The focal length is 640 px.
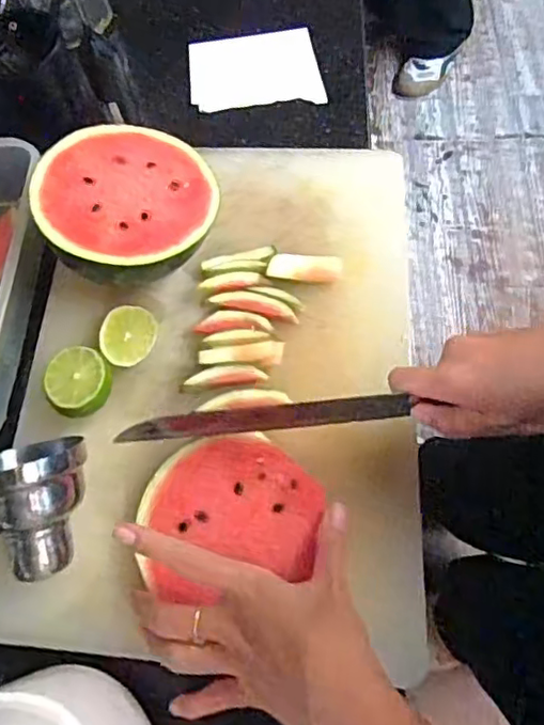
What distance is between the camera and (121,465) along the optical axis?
50.4cm

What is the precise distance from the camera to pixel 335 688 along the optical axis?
0.368 metres

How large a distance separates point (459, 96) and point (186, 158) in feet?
4.413

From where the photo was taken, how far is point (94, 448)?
1.640 ft

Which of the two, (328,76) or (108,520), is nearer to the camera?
(108,520)

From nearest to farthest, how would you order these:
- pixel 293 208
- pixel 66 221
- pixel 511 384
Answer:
1. pixel 511 384
2. pixel 66 221
3. pixel 293 208

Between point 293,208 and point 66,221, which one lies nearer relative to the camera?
point 66,221

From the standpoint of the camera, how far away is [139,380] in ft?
1.688

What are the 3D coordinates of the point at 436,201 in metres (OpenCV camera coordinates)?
(0.395, -0.393, 1.510)

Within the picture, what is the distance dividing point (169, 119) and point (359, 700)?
1.540ft

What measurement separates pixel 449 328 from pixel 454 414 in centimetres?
104.0

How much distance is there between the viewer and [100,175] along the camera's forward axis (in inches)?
18.60

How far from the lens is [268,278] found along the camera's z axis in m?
0.518

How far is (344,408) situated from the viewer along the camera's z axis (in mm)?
455

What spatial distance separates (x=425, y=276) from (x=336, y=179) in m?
0.958

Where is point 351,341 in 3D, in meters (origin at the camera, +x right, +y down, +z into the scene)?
(0.062, -0.022, 0.517)

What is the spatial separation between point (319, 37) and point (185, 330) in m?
0.349

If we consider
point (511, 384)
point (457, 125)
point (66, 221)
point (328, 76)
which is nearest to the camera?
point (511, 384)

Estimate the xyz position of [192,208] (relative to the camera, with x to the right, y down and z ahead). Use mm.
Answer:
(-60, -118, 471)

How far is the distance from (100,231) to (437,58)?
1423mm

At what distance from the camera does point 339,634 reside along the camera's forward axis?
1.253ft

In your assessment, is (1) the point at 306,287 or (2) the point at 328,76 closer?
(1) the point at 306,287

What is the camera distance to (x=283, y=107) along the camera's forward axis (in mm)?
598
